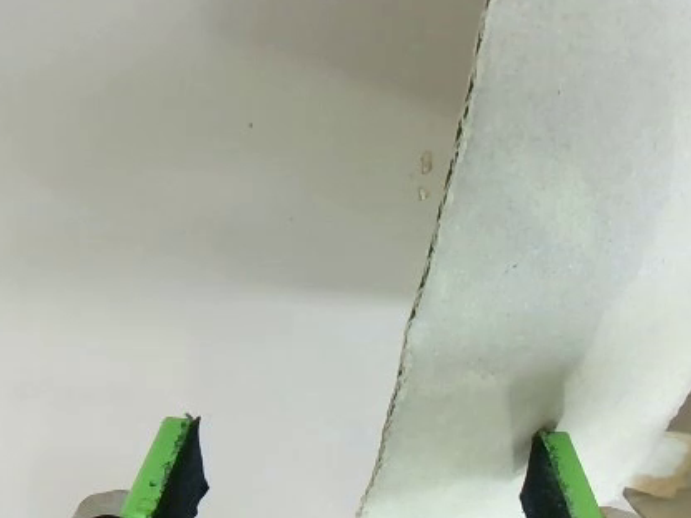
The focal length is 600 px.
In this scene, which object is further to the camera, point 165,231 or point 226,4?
point 165,231

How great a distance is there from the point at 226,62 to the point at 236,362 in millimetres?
149

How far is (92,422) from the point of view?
31.3cm

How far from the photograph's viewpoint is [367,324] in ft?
0.937

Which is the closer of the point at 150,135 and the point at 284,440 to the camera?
the point at 150,135

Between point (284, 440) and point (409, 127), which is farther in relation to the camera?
point (284, 440)

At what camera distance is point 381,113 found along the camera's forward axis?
229mm

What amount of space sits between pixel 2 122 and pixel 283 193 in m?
0.122

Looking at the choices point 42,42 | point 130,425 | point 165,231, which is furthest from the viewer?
point 130,425

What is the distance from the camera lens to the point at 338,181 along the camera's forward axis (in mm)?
244

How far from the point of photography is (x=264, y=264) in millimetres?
263

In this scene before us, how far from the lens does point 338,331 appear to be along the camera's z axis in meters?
0.287

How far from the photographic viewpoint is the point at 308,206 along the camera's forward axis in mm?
249

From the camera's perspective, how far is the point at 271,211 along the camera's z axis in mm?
249

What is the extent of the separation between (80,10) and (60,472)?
28.2 centimetres

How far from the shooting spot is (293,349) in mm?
291

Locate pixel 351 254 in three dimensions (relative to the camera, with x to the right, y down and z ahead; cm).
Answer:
(0.3, -0.2, 26.3)

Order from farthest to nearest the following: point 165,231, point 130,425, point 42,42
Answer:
point 130,425, point 165,231, point 42,42

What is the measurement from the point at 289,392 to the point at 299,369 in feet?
0.057

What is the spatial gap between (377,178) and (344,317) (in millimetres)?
73

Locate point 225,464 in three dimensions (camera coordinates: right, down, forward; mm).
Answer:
(-71, 121, 338)

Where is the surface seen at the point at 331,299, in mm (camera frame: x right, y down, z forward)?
(-6, 19, 277)

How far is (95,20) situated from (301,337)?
0.561 ft
